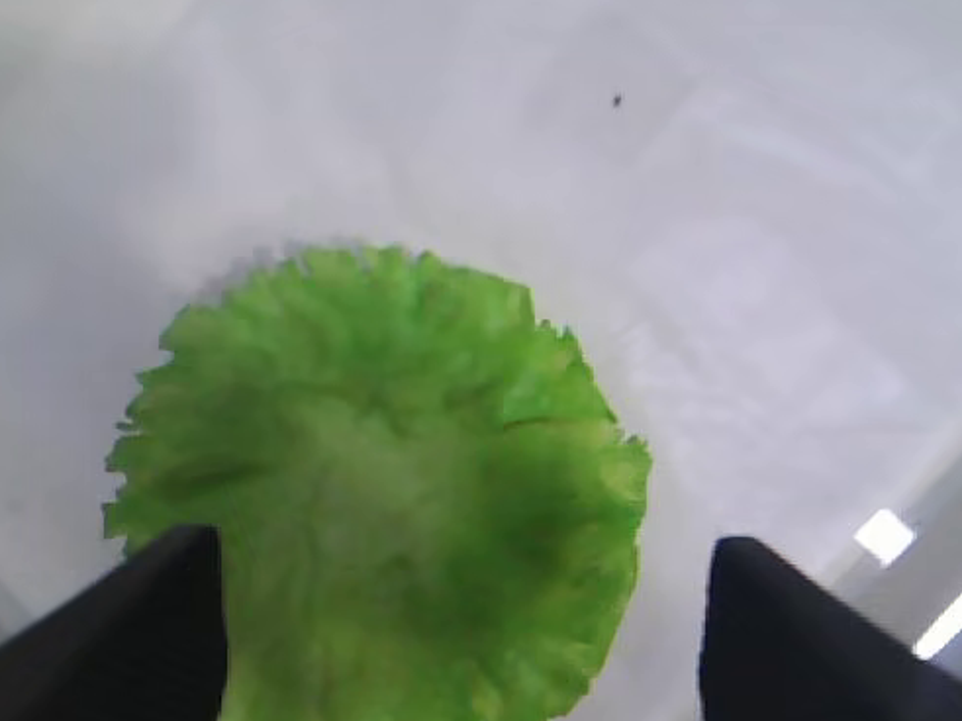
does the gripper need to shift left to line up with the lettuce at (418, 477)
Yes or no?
yes
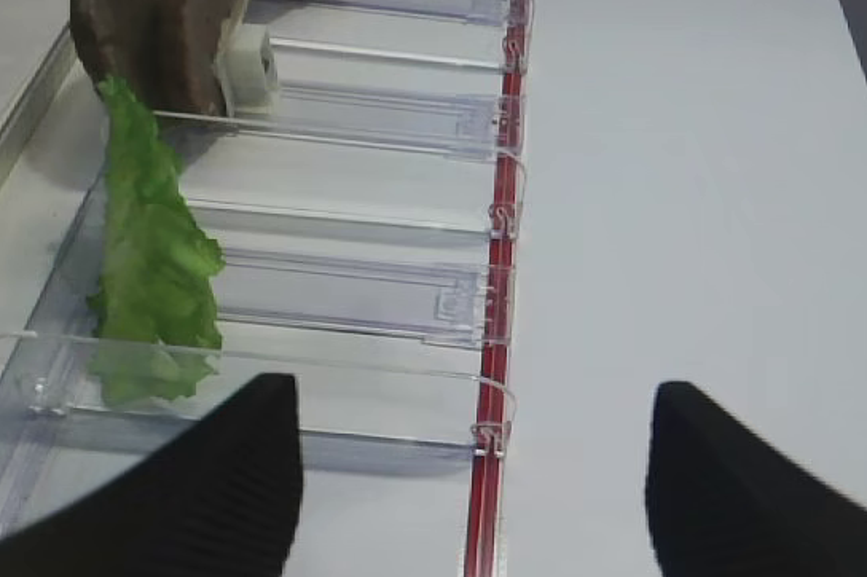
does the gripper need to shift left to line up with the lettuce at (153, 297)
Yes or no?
yes
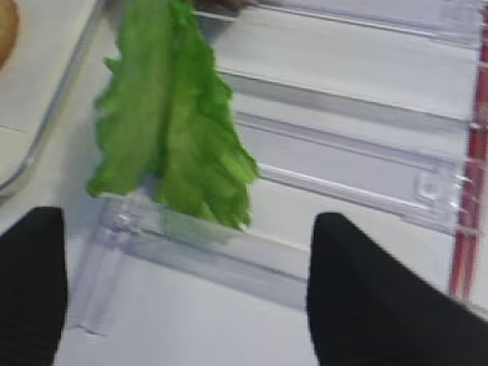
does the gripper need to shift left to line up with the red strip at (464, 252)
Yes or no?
no
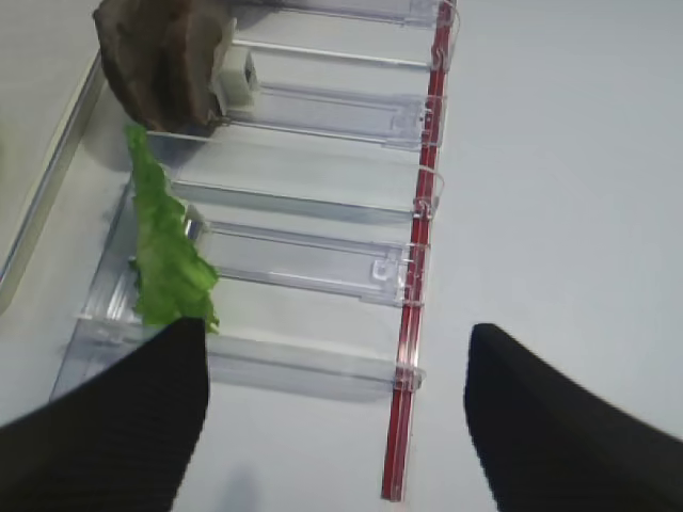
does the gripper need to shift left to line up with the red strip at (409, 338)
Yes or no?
no
